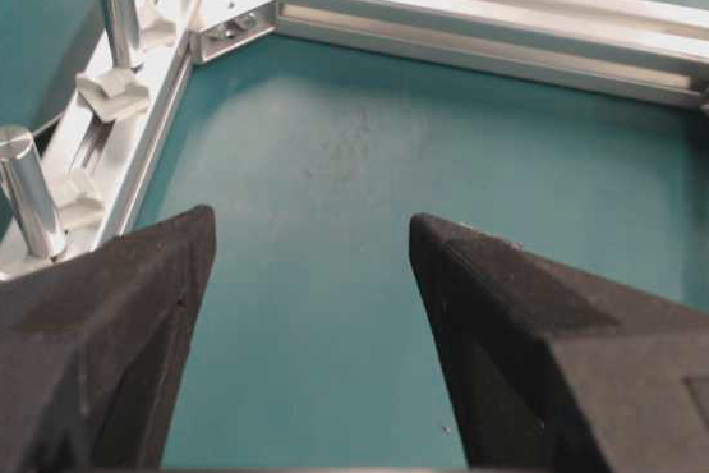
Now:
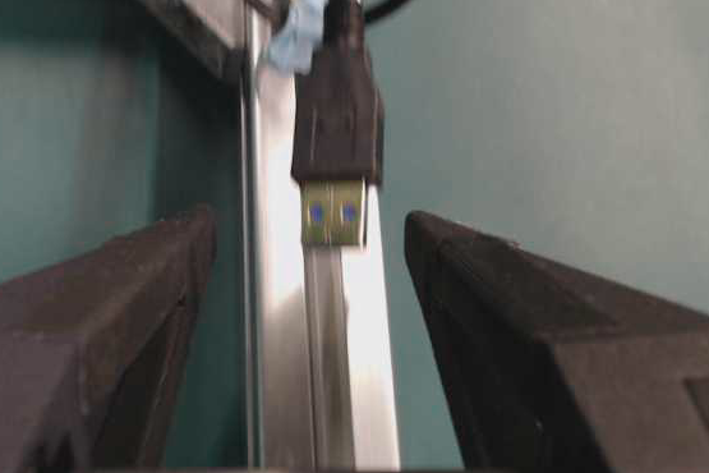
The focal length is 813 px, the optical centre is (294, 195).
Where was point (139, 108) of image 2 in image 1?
[706, 178]
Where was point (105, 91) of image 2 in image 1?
[682, 165]
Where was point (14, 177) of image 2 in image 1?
[633, 206]
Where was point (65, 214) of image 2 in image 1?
[668, 233]
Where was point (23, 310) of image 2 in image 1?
on the gripper
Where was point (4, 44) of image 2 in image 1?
[615, 128]
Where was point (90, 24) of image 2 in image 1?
[666, 124]
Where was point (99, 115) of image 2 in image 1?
[680, 178]
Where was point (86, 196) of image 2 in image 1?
[680, 225]
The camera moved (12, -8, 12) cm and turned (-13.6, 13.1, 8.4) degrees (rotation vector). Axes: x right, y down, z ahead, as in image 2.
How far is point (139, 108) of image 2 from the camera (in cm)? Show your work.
Same point in image 1: (706, 178)
Lens distortion: small
With the camera's turn undone = (706, 178) rotated by (13.6, -13.1, -8.4) degrees = (484, -55)
Shift in x = 484 - 139 = 345 px
Pixels from centre = 484 - 294 = 190 px
Depth = (focal length × move right - pixels from centre × move ahead) / shift = (813 × 12 - 190 × 12) / 345 = (9756 - 2280) / 345 = 7476 / 345 = 21.7 cm
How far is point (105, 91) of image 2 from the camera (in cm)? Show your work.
Same point in image 1: (682, 165)
Lens distortion: small
With the camera's turn undone = (682, 165) rotated by (13.6, -13.1, -8.4) degrees = (462, -66)
Shift in x = 462 - 105 = 357 px
Pixels from centre = 462 - 294 = 168 px
Depth = (focal length × move right - pixels from centre × move ahead) / shift = (813 × 12 - 168 × 12) / 357 = (9756 - 2016) / 357 = 7740 / 357 = 21.7 cm
